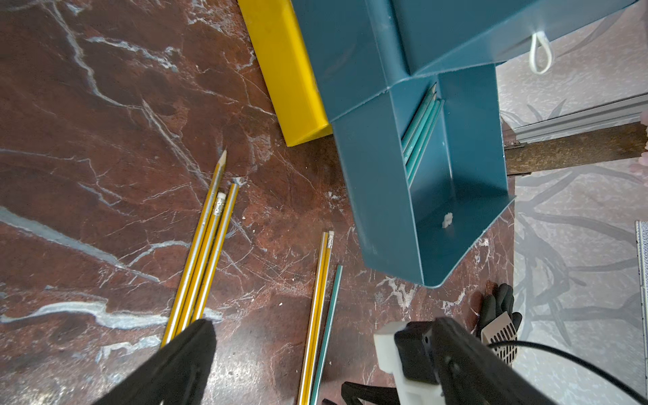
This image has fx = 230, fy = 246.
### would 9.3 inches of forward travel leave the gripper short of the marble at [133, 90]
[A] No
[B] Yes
[A]

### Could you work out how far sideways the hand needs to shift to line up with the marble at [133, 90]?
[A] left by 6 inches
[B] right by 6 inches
[A]

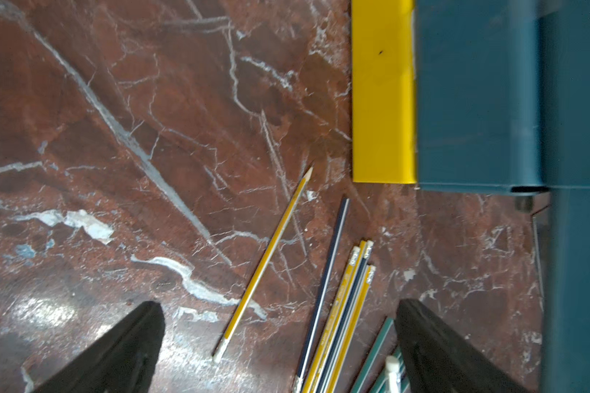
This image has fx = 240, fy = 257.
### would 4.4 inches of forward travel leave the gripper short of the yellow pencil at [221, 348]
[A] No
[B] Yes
[A]

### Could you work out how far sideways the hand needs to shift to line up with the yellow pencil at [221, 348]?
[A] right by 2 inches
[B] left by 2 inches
[B]

